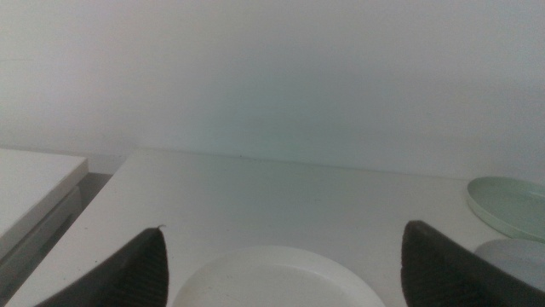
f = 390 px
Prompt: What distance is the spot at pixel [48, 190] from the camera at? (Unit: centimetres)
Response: Its depth is about 51.2 cm.

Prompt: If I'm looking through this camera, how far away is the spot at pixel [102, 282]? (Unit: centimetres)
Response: Looks like 8.5 cm.

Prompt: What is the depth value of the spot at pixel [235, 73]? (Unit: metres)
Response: Depth: 0.601 m.

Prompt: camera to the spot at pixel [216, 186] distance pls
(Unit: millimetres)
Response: Depth: 563 mm.

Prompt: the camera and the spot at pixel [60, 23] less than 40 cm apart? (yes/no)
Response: No.

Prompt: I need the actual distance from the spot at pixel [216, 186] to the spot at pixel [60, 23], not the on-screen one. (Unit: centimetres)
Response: Looks like 33.6 cm.

